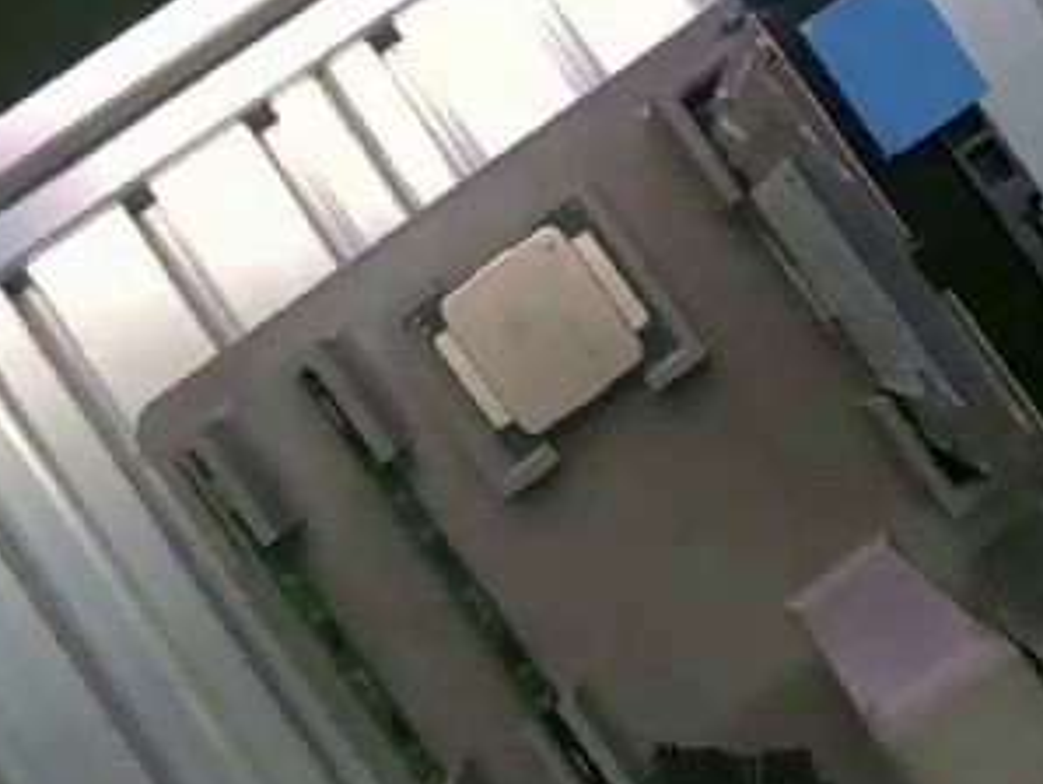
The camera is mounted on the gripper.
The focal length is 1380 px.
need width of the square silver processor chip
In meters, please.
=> 0.048
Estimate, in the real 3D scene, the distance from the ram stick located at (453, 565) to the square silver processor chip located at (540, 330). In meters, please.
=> 0.067
